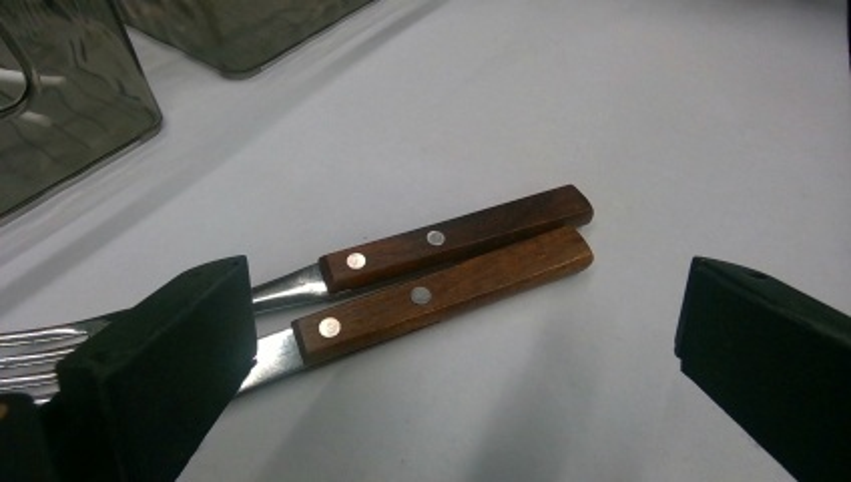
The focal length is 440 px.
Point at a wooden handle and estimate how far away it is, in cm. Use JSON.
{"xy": [418, 304], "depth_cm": 12.9}
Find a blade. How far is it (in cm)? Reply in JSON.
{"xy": [279, 356], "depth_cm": 12.0}
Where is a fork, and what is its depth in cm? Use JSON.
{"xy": [358, 268], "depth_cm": 13.4}
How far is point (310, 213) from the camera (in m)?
0.16
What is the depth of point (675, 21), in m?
0.29
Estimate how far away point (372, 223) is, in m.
0.16
